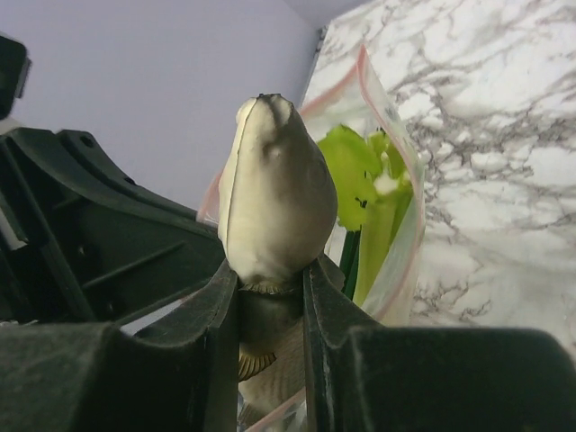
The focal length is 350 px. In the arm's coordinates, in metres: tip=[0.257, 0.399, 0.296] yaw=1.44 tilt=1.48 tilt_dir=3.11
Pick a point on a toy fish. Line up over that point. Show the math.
Toy fish: at (279, 202)
Spot straight below the gripper: (516, 354)
Gap right in the image ≈ 0.036 m (as if seen from straight overhead; perspective puts the point's pixel left of the landing spot)
Gap up in the image ≈ 0.000 m
Image right, in the arm's axes = (cos(yaw), sin(yaw)) = (cos(1.44), sin(1.44)) = (0.130, 0.991)
Image up, in the arm's axes = (-sin(yaw), cos(yaw)) = (-0.991, 0.130)
Move = gap right * image right + gap up * image up = 0.036 * (0.130, 0.991) + 0.000 * (-0.991, 0.130) = (0.005, 0.036) m
Goal = tip + move = (0.257, 0.399) + (0.005, 0.036) = (0.262, 0.435) m
Distance to move = sqrt(0.005^2 + 0.036^2) = 0.036 m
Already lined up (within 0.02 m)? 0.036 >= 0.02, so no
